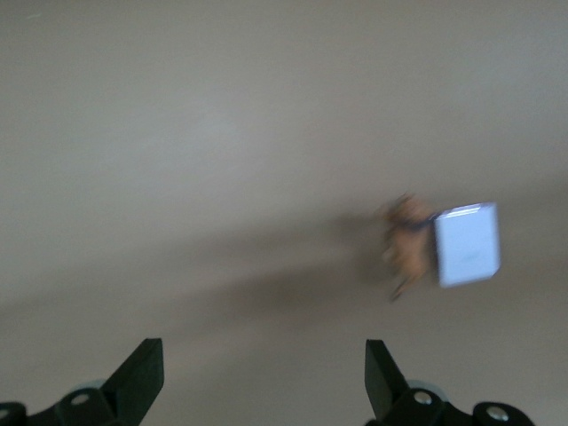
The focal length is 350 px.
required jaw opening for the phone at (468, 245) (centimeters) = 7.8
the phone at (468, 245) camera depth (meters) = 0.407
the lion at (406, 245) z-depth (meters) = 0.377
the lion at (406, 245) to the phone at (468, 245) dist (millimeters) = 89
